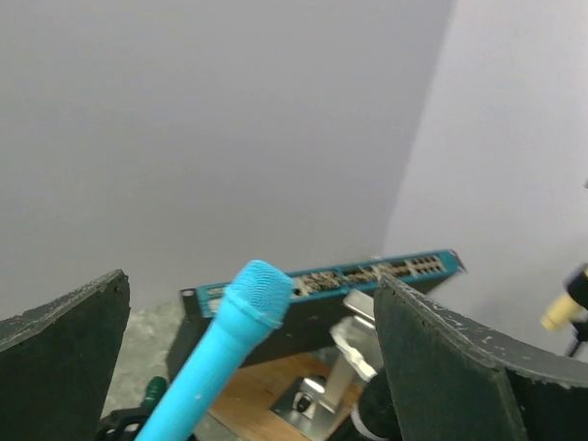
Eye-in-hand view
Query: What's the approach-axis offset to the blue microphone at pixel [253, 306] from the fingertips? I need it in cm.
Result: 6.5 cm
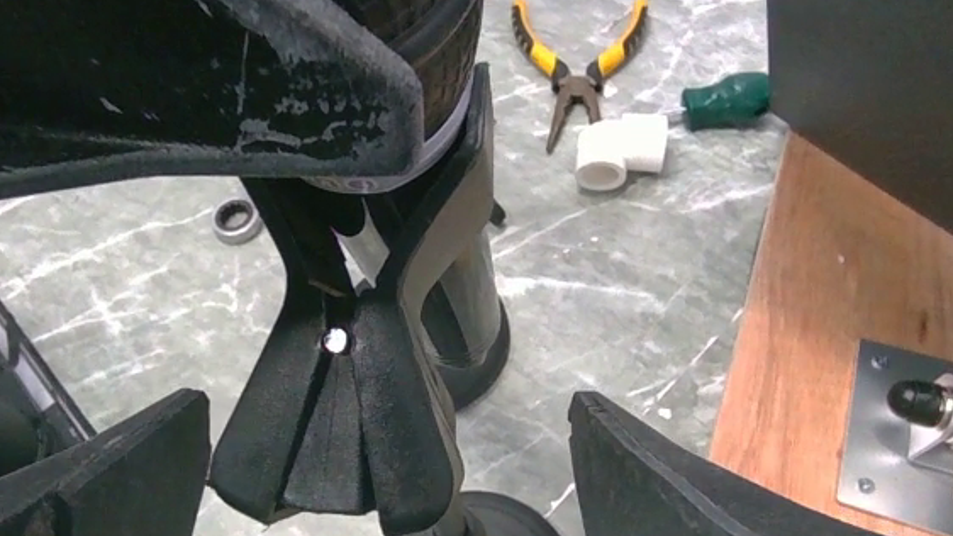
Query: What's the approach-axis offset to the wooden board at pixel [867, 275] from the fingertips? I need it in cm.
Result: 22.0 cm
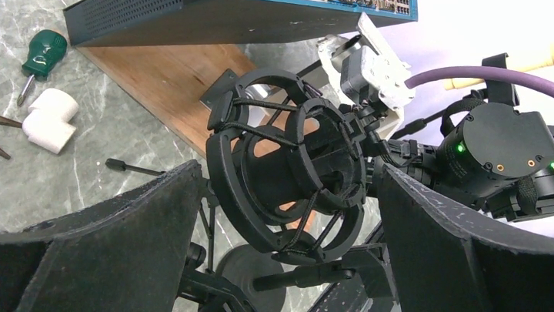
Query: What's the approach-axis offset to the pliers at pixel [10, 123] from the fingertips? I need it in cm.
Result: 14.0 cm
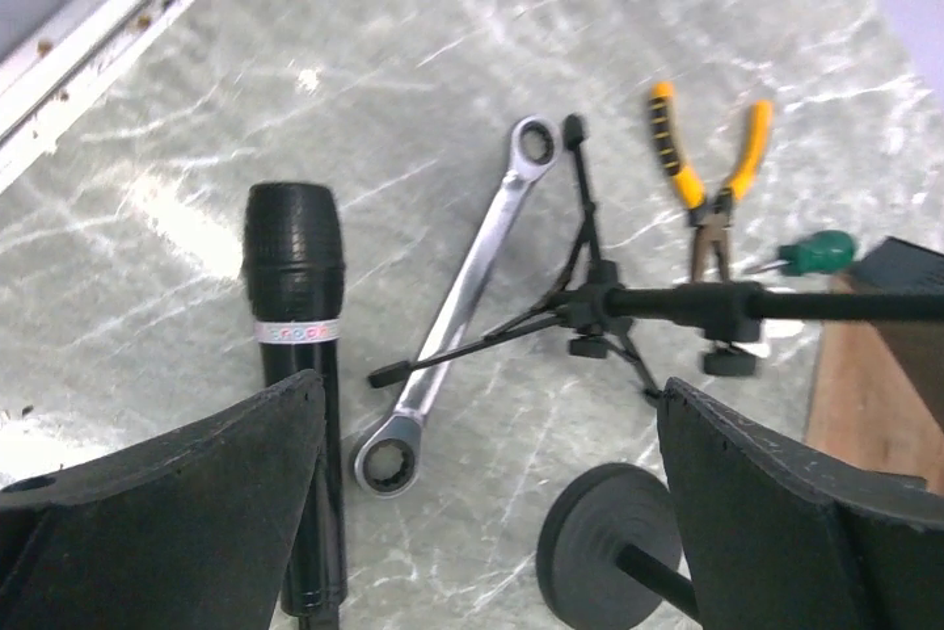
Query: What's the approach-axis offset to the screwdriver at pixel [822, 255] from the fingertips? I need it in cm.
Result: 23.0 cm
